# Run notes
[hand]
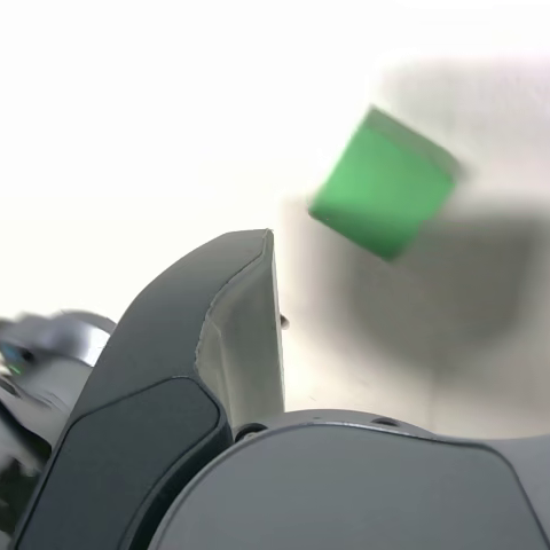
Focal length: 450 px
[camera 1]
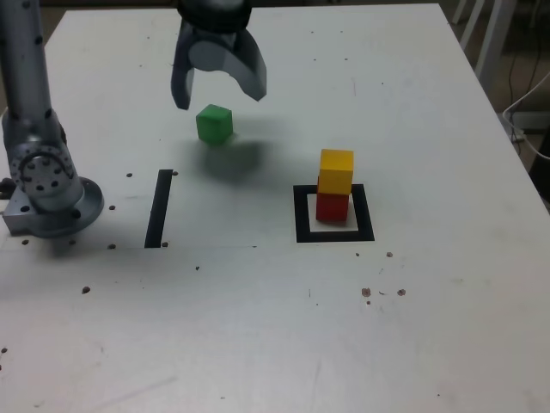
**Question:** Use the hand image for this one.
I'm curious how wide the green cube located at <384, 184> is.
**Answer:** 1.6 inches

